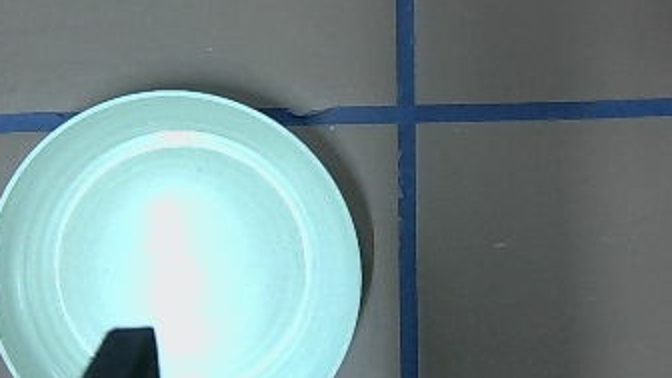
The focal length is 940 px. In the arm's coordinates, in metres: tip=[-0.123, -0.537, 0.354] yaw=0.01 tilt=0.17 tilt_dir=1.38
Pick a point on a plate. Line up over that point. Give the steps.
Plate: at (171, 213)
Going straight down, the gripper lands at: (388, 164)
Gap right in the picture: about -0.118 m
Gap up in the picture: about -0.025 m
Picture right, in the arm's axes = (cos(yaw), sin(yaw)) = (cos(0.01), sin(0.01)) = (1.000, 0.010)
Picture up, in the arm's axes = (-sin(yaw), cos(yaw)) = (-0.010, 1.000)
Move = gap right * picture right + gap up * picture up = -0.118 * (1.000, 0.010) + (-0.025) * (-0.010, 1.000) = (-0.118, -0.026) m
New position = tip + move = (-0.123, -0.537) + (-0.118, -0.026) = (-0.241, -0.563) m
Length of the move = sqrt((-0.118)^2 + (-0.026)^2) = 0.121 m
Lined up before moving (within 0.02 m)? 0.121 >= 0.02, so no
